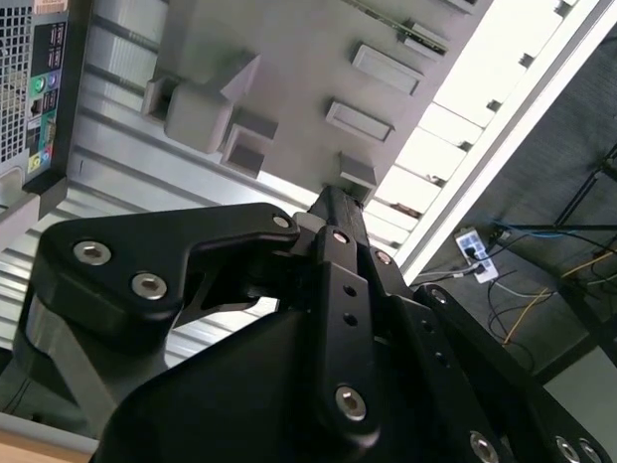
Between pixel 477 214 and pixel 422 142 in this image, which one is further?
pixel 477 214

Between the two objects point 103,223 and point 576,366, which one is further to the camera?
point 576,366

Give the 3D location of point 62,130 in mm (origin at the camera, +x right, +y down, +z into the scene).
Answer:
(-214, -87, 338)

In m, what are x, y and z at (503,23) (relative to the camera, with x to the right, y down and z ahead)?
(0.150, -0.160, 0.298)

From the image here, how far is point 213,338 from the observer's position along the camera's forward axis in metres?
0.493

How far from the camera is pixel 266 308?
46.5cm

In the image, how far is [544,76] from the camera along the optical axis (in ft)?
1.039

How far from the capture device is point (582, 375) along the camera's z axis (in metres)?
1.549

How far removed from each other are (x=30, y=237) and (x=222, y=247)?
427 millimetres

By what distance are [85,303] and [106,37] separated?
32.2 centimetres

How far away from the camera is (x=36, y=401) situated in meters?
1.854

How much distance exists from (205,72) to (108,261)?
0.284 m

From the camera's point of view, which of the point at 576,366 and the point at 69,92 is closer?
the point at 69,92

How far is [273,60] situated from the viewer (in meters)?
0.312

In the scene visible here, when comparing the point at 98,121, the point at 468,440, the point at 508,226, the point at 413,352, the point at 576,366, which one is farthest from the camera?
the point at 576,366

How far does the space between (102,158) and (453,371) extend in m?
0.377

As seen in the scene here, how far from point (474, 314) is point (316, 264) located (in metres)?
1.626

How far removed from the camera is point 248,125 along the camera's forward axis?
0.310 metres

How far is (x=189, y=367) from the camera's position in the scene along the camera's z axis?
0.067 meters

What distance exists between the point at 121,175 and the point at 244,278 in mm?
320

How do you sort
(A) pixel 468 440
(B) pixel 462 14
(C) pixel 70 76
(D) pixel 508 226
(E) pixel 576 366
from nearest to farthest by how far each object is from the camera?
(A) pixel 468 440, (B) pixel 462 14, (C) pixel 70 76, (D) pixel 508 226, (E) pixel 576 366

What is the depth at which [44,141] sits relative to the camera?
0.330 m

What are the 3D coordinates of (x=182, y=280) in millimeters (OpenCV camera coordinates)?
(-26, 10, 80)
